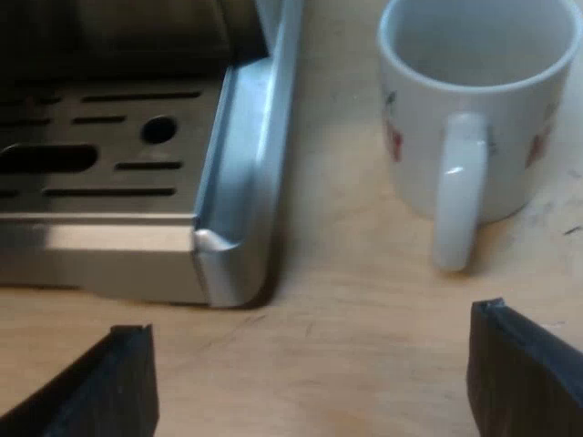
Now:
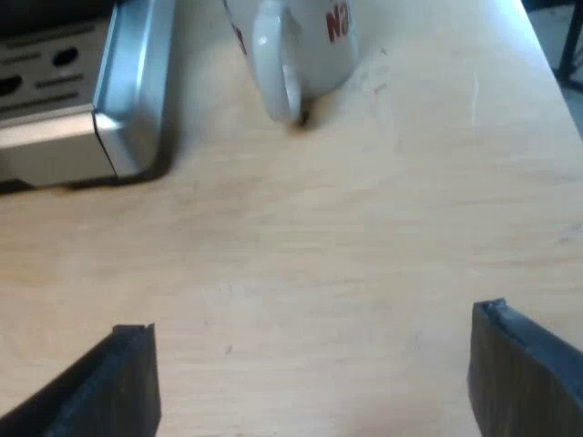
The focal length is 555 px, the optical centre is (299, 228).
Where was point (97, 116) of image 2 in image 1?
[199, 230]
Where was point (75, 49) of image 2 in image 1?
[172, 121]
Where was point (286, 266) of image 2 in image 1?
out of view
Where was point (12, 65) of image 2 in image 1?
[85, 127]
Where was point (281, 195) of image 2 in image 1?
[432, 370]
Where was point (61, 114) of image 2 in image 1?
[150, 219]
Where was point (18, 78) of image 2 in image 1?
[94, 150]
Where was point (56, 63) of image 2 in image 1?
[146, 137]
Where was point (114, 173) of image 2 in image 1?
[205, 301]
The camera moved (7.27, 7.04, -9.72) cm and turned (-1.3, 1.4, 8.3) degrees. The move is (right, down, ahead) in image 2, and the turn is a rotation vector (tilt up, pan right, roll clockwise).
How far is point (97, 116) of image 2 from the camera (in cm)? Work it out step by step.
In image 1: (199, 230)
Lens distortion: small
With the camera's turn undone = (199, 230) rotated by (1.3, -1.4, -8.3) degrees = (185, 233)
Shift in y = 233 - 116 = 117 px
Pixels from centre = 233 - 228 = 5 px
Depth = (focal length * move down - pixels from centre * move ahead) / shift = (555 * 7.04 - 5 * (-9.72)) / 117 = (3907.2 - (-48.6)) / 117 = 3955.8 / 117 = 33.8 cm
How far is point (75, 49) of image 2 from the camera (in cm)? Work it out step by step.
In image 1: (172, 121)
Lens distortion: small
With the camera's turn undone = (172, 121) rotated by (1.3, -1.4, -8.3) degrees = (142, 128)
Shift in y = 128 - 49 = 79 px
Pixels from centre = 128 - 228 = -100 px
Depth = (focal length * move down - pixels from centre * move ahead) / shift = (555 * 7.04 - (-100) * (-9.72)) / 79 = (3907.2 - 972) / 79 = 2935.2 / 79 = 37.2 cm
